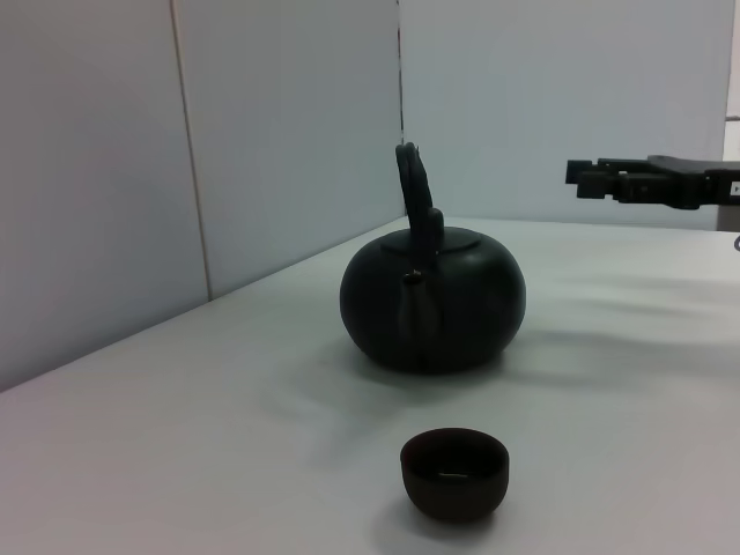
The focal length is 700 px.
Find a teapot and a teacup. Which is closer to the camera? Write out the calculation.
Teapot: pixel (434, 300), depth ~ 45.2 cm
Teacup: pixel (454, 471), depth ~ 35.6 cm
Compare the depths: 35.6 < 45.2
Closer to the camera: teacup
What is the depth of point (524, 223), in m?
0.932
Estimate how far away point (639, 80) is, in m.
0.826
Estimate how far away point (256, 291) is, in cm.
71.7
